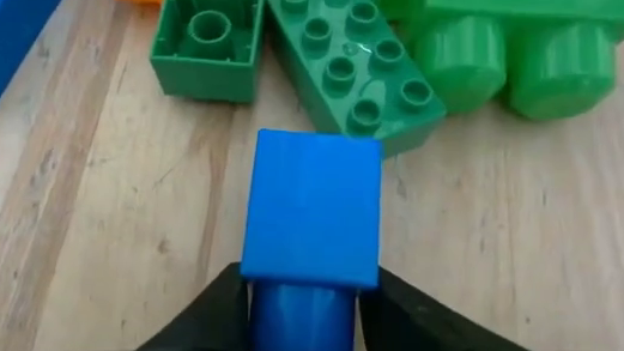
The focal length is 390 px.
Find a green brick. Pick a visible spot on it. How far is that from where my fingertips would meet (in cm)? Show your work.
Where the fingertips would meet: at (307, 280), depth ≈ 10.9 cm
Green brick: at (364, 91), depth ≈ 11.6 cm
Ahead = object depth − fingertip depth = 11.6 − 10.9 = 0.7 cm
Right of the fingertips ≈ 1.8 cm
Down from the fingertips ≈ -5.5 cm
Total distance = √(ahead² + right² + down²) = √(0.7² + 1.8² + (-5.5)²) = 5.8 cm
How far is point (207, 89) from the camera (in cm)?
12.7
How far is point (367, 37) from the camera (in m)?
0.121
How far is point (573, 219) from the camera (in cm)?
12.4
